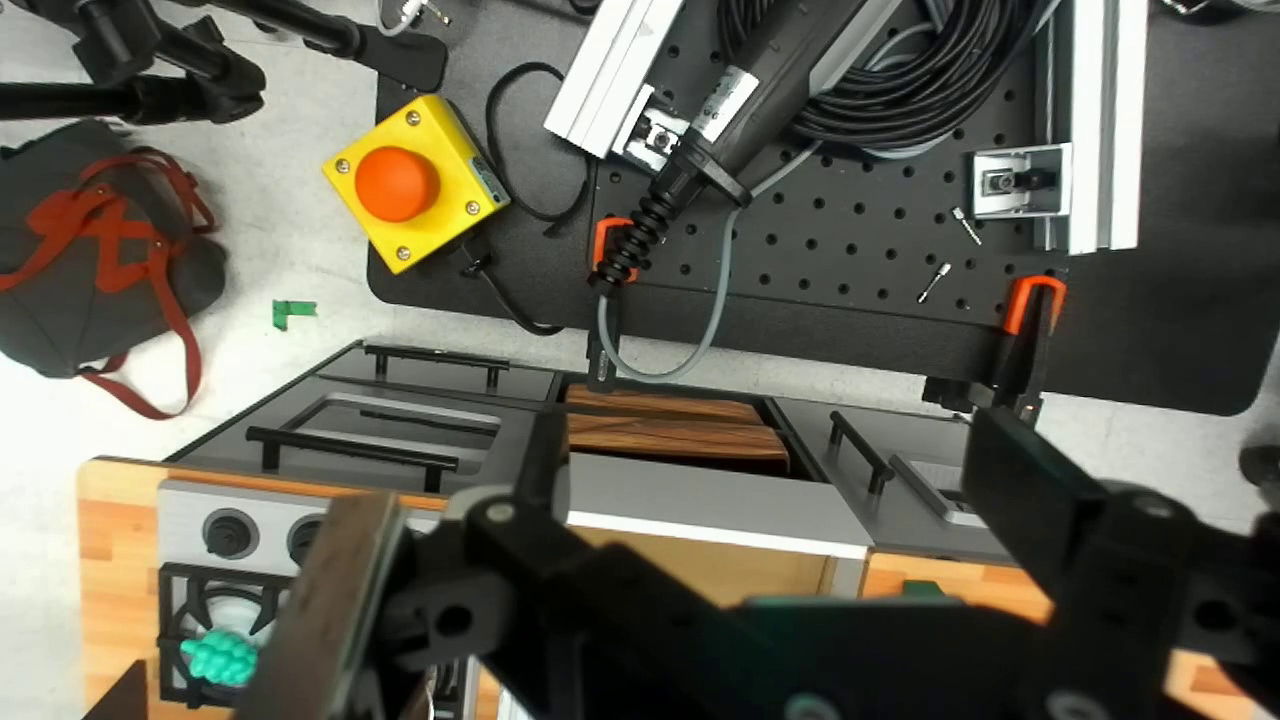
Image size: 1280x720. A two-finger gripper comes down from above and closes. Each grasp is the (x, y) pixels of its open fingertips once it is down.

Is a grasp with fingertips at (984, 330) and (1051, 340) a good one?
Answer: Yes

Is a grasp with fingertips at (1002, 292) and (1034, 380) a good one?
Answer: No

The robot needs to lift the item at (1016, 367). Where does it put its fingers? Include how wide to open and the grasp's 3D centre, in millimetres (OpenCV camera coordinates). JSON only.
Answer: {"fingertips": [[969, 332], [1067, 341]], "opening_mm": 68, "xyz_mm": [252, -17, 490]}

